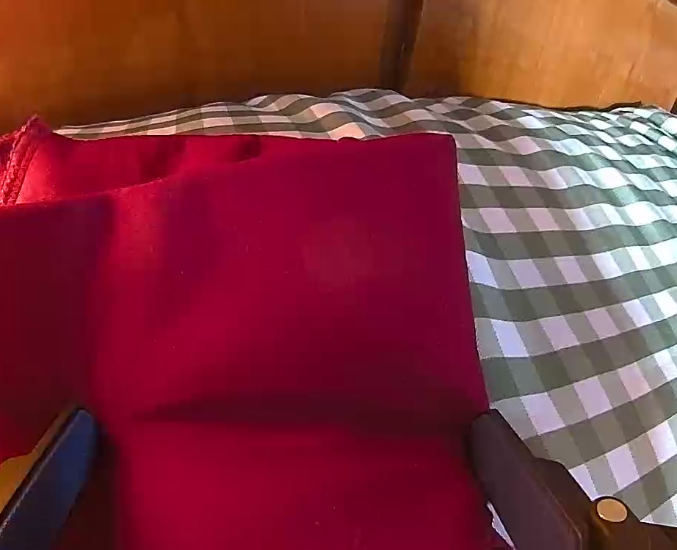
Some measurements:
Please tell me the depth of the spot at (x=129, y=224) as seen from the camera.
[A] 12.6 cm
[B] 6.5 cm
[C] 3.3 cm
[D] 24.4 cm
[A] 12.6 cm
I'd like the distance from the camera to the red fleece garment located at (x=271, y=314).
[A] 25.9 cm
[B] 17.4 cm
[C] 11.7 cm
[C] 11.7 cm
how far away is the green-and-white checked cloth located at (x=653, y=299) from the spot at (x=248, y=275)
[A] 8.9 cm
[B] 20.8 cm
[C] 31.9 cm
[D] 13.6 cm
[B] 20.8 cm
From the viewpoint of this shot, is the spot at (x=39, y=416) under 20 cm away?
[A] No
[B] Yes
[B] Yes
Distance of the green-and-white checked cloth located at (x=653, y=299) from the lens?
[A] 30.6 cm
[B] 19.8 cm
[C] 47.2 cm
[B] 19.8 cm
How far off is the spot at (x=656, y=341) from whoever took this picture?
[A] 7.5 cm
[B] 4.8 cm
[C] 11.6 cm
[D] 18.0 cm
[D] 18.0 cm
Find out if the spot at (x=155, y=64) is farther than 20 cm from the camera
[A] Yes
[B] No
[A] Yes
